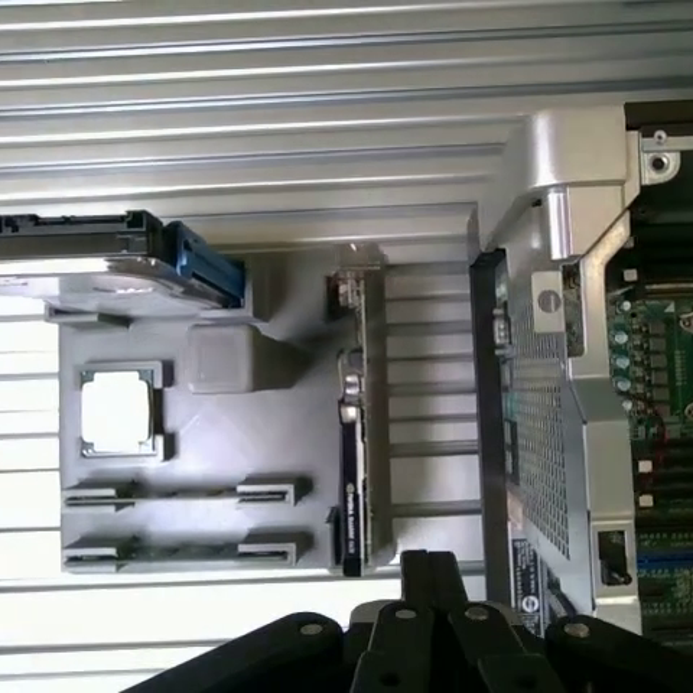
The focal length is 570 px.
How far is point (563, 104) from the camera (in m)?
0.384
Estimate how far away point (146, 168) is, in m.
0.390
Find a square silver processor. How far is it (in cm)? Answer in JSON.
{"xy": [119, 403], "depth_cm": 36.0}
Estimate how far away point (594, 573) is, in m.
0.205
